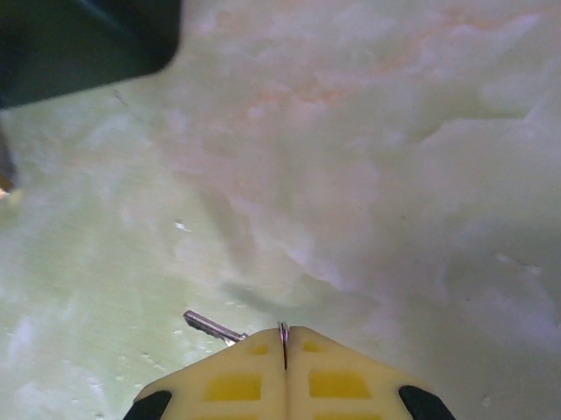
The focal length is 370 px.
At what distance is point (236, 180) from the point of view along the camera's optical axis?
125 millimetres

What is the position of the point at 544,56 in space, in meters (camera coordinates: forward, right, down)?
(0.096, 0.069, -0.040)

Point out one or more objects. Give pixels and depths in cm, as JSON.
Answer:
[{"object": "key", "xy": [210, 325], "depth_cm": 12.1}]

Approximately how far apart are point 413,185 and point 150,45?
104mm

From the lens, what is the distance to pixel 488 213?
96 mm

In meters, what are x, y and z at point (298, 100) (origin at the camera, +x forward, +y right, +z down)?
(0.120, 0.006, -0.036)

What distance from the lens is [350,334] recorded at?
0.342 ft

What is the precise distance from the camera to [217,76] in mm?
134

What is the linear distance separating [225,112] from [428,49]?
68 millimetres

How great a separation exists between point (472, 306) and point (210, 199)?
0.09m

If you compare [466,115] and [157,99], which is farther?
[157,99]

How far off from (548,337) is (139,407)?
9.1 centimetres

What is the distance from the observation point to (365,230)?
0.11 m

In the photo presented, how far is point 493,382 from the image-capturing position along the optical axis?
90 mm

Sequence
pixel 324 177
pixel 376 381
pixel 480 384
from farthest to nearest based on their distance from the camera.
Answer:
pixel 324 177 > pixel 480 384 > pixel 376 381

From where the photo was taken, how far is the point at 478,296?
0.308 ft

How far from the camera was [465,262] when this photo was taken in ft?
0.32

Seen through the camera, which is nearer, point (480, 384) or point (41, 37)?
point (480, 384)
